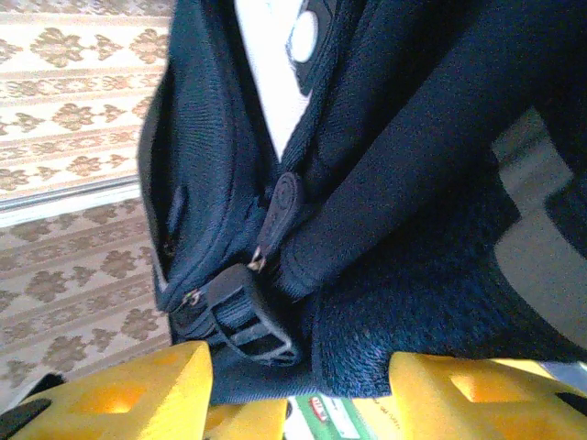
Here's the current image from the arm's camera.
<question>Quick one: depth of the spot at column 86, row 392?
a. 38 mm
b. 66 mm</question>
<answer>b.</answer>
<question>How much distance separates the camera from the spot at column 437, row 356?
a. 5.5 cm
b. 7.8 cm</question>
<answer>b.</answer>
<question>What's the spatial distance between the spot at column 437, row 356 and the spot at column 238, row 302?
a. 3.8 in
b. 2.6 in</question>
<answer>b.</answer>
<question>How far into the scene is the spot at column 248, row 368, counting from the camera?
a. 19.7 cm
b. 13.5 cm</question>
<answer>b.</answer>
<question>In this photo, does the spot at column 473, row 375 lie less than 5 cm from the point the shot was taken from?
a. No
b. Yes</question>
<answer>a.</answer>
